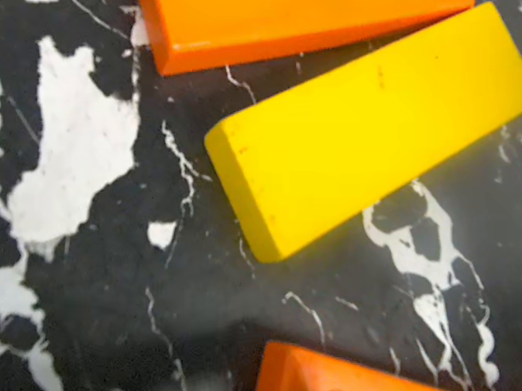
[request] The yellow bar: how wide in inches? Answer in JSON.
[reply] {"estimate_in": 1.2}
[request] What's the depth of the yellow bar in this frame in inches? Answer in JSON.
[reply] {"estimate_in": 4.7}
